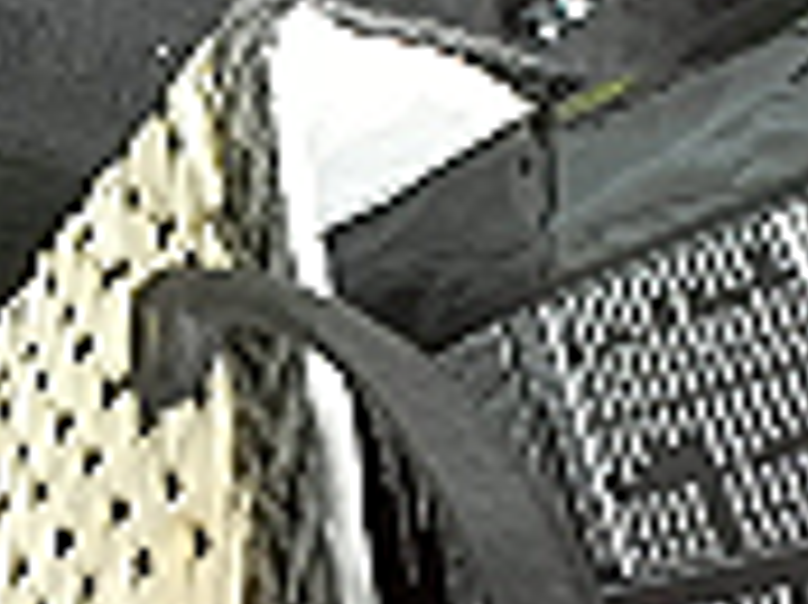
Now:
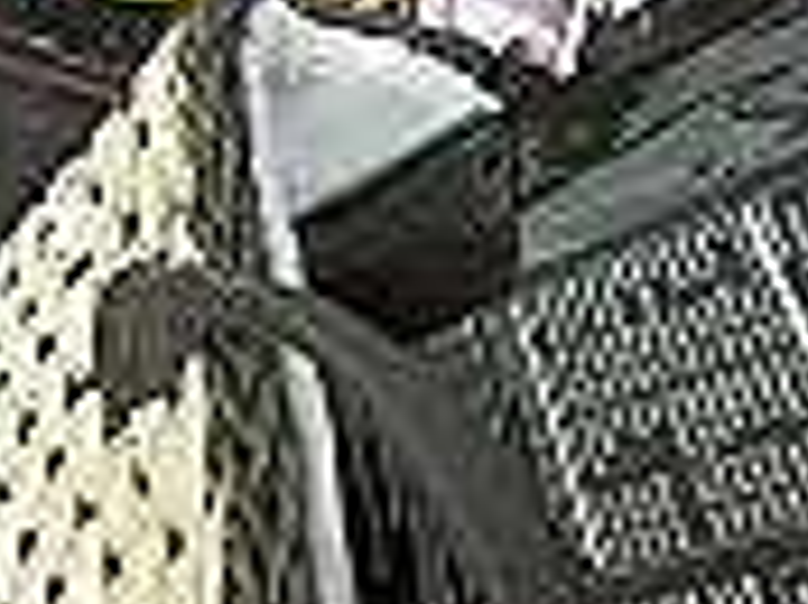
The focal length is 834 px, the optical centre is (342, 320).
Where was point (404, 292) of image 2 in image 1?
[433, 300]
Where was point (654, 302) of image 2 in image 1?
[688, 310]
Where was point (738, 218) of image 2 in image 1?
[775, 227]
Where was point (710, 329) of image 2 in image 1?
[745, 338]
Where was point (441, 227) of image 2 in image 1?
[472, 231]
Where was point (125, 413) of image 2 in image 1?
[153, 413]
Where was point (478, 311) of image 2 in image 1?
[505, 319]
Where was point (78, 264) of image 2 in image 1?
[115, 269]
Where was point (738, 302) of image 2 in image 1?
[774, 311]
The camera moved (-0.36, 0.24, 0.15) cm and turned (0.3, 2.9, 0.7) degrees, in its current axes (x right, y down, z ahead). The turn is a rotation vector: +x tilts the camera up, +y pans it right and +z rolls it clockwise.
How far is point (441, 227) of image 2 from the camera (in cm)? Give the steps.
In image 1: (472, 231)
Lens distortion: small
Without the rotation = (472, 231) rotated by (-0.3, -2.9, -0.7) degrees = (428, 235)
Disparity in x = 428 - 441 = -13 px
Pixels from centre = 428 - 342 = 86 px
Depth = (focal length * move right - pixels from centre * move ahead) / disparity = (834 * (-0.36) - 86 * 0.15) / (-13) = (-300.24 - 12.9) / (-13) = -313.14 / (-13) = 24.1 cm
